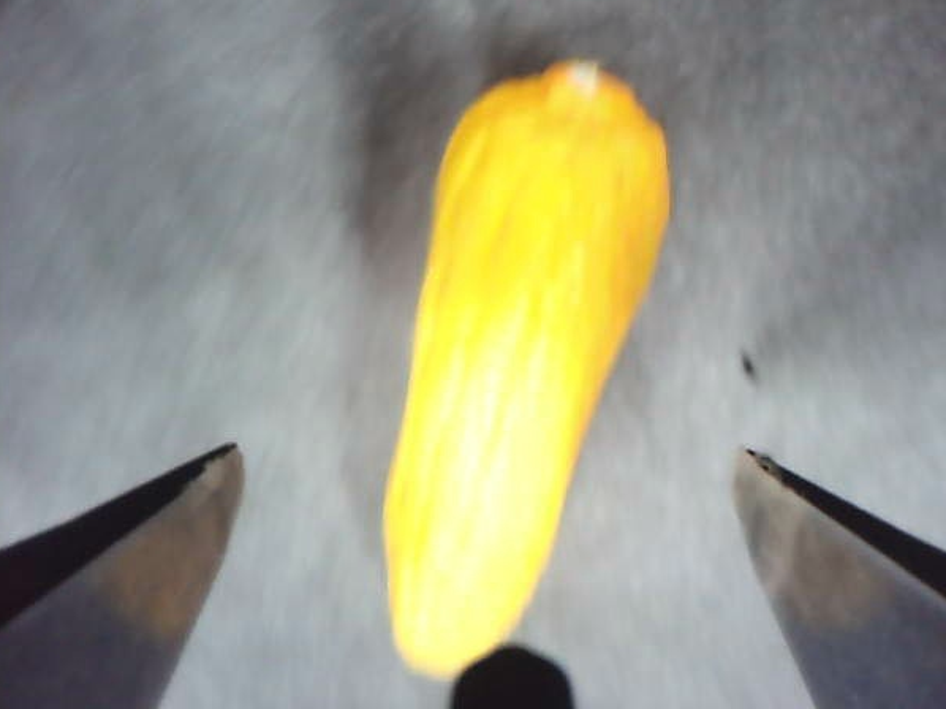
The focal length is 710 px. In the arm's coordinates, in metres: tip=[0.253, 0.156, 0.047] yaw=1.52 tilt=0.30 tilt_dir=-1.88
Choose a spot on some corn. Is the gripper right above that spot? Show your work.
Corn: at (522, 361)
Going straight down, the gripper lands at: (502, 464)
Offset right in the image: about 0.004 m
Offset up in the image: about 0.022 m
Image right, in the arm's axes = (cos(yaw), sin(yaw)) = (cos(1.52), sin(1.52)) = (0.051, 0.999)
Image up, in the arm's axes = (-sin(yaw), cos(yaw)) = (-0.999, 0.051)
Move = offset right * image right + offset up * image up = 0.004 * (0.051, 0.999) + 0.022 * (-0.999, 0.051) = (-0.022, 0.005) m
Goal = tip + move = (0.253, 0.156) + (-0.022, 0.005) = (0.231, 0.161) m
Distance to move = sqrt((-0.022)^2 + 0.005^2) = 0.023 m
Lined up (within 0.02 m)? 0.023 >= 0.02, so no
